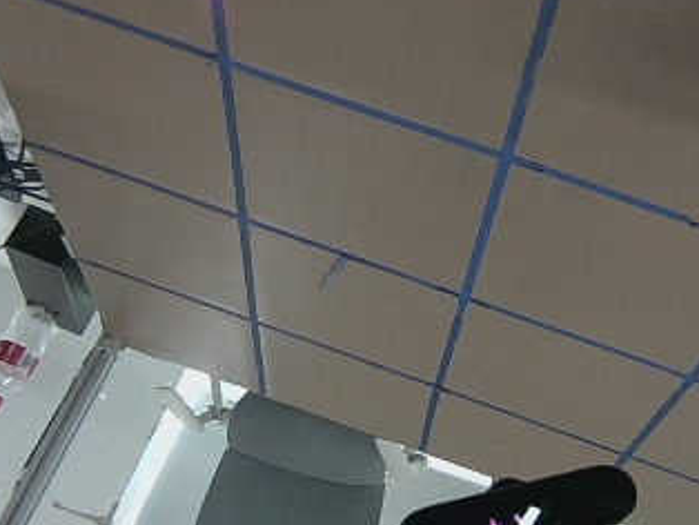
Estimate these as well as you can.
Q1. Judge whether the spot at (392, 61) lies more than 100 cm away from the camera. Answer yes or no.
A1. no

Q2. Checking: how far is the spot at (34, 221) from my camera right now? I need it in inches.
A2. 54.7 in

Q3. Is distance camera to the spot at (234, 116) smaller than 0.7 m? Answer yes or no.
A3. no

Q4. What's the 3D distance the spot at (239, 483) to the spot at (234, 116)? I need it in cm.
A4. 154.7 cm

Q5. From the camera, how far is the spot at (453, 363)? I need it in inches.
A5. 45.9 in

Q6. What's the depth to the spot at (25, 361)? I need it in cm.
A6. 152.2 cm

